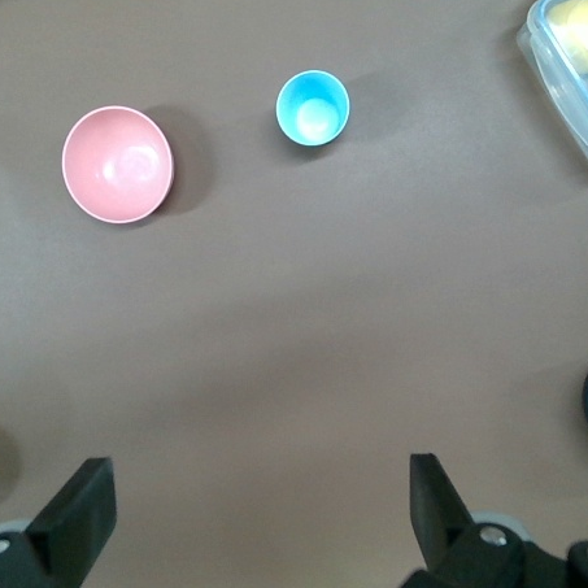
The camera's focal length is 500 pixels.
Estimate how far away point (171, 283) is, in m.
0.66
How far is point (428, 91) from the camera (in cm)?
58.9
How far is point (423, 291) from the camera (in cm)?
62.2
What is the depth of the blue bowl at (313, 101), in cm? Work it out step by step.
Actual span ≈ 8.3 cm
Edge pixels: (286, 134), (339, 81)
Span in pixels = √((339 − 286)² + (134 − 81)²) = 75 px
Distance = focal length × actual span ÷ span in pixels = 500 × 8.3 ÷ 75 = 55.3 cm
